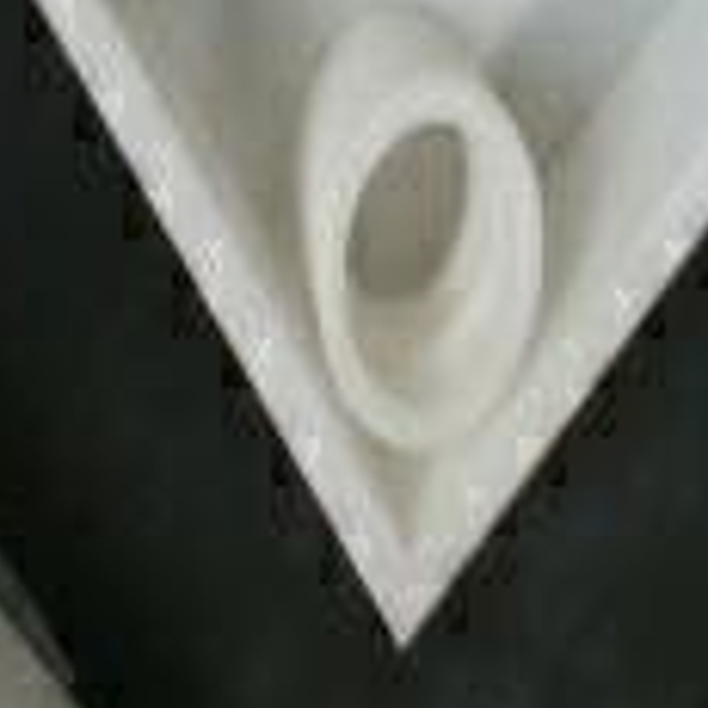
Do you think the spot at pixel 551,680 or the spot at pixel 304,237 is closer to the camera?
Answer:
spot at pixel 304,237
Please report how much more distance separates the camera from the spot at pixel 544,83 than from the spot at pixel 507,126. (in m)
Answer:
0.028
the depth at the spot at pixel 532,267 in m?
Answer:
0.140
How far off is the round socket at 427,218 from whoever took this picture in m?
Answer:
0.162
For this image, determine the depth of the spot at pixel 606,304. (in m)
Answer:
0.145
How much distance separates the camera from the spot at pixel 193,76 in m?
Answer:
0.150
How far is the round socket at 427,218 located from the spot at pixel 544,83 in m?
Answer:
0.023
